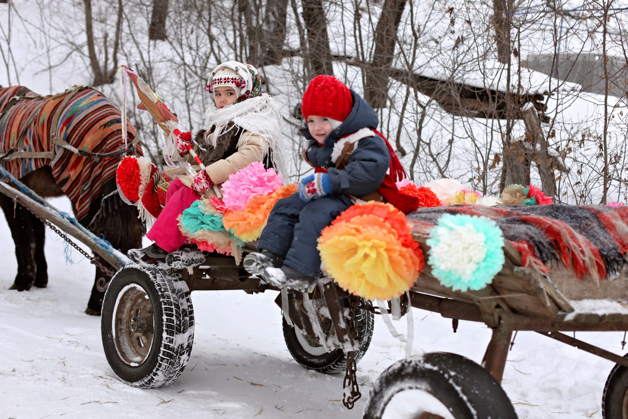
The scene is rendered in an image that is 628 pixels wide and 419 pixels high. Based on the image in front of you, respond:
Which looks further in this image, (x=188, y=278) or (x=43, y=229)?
(x=43, y=229)

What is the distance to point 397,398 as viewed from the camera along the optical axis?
204 cm

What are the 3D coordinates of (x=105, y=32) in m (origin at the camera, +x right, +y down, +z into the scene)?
(-4.67, -3.96, 12.72)

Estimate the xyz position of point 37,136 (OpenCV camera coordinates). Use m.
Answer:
(-2.57, -0.67, 5.27)

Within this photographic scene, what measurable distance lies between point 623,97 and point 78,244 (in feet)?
22.0

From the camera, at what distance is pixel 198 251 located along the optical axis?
3.24 metres

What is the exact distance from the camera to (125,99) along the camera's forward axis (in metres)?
3.53

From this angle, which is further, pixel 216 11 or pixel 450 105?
pixel 216 11

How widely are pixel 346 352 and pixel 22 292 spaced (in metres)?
4.23

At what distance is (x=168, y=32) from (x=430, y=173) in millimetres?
6395

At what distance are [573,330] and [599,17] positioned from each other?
4225mm

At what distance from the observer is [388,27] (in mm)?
7391

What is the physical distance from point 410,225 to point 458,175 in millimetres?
6321

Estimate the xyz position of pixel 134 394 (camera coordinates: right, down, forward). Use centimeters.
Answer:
(-101, 104, 318)

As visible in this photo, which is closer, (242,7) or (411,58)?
(411,58)

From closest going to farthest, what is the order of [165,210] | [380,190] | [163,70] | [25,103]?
[380,190] → [165,210] → [25,103] → [163,70]

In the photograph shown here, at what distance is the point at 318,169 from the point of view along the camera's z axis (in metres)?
2.70

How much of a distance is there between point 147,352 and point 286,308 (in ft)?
3.40

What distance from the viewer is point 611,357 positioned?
2217mm

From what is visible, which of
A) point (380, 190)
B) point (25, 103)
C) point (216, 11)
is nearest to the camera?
point (380, 190)

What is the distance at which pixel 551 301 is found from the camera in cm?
177

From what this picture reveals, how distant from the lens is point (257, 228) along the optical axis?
270 cm

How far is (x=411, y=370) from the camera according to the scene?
200cm
